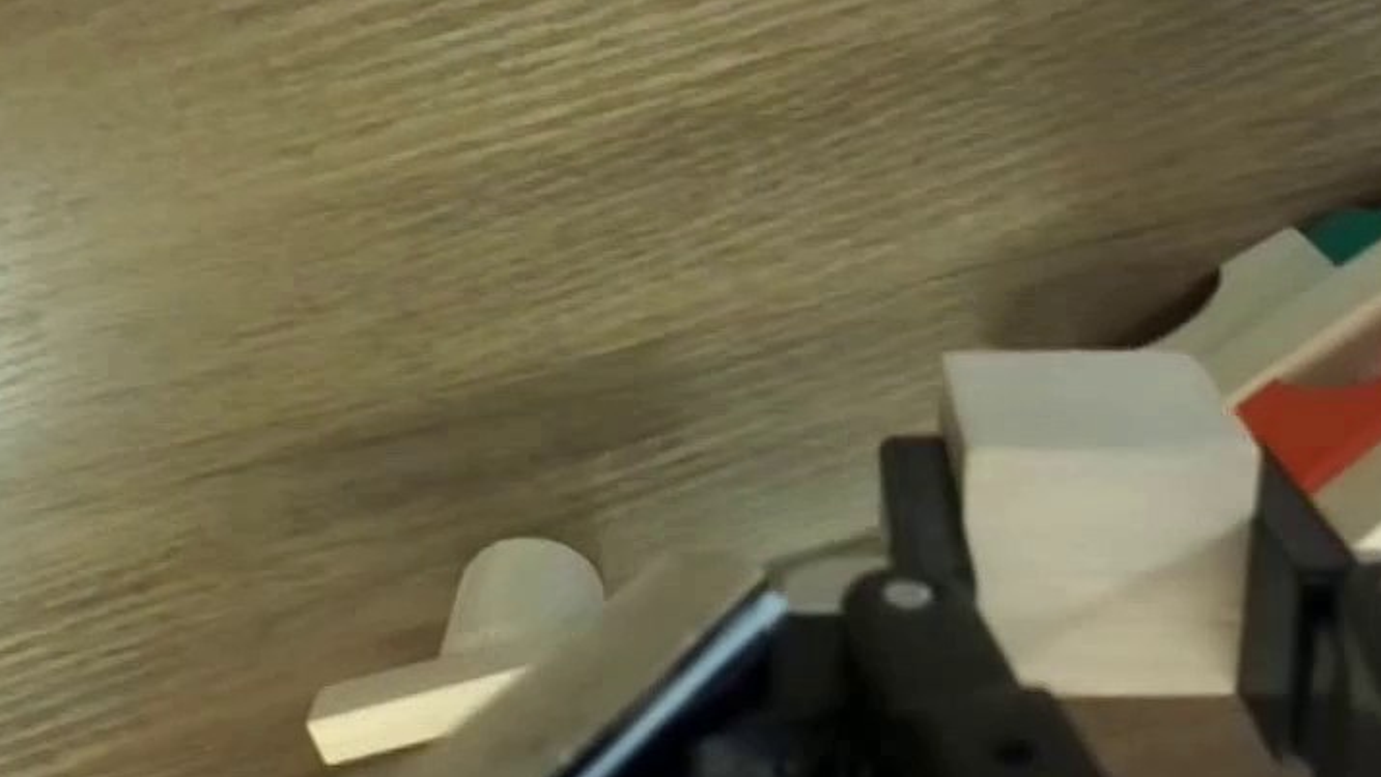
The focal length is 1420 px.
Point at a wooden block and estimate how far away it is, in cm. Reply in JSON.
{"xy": [1103, 453], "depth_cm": 14.4}
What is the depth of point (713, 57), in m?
0.24
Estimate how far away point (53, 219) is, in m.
0.25
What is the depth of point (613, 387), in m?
0.27
